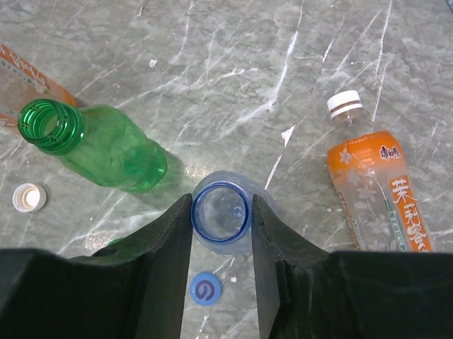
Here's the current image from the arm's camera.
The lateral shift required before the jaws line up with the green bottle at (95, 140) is 3.2 inches to the left.
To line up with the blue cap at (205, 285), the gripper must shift left.
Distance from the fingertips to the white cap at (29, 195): 10.5 inches.
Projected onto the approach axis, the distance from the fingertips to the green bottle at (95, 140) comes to 1.8 inches.
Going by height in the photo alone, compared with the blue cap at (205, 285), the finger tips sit higher.
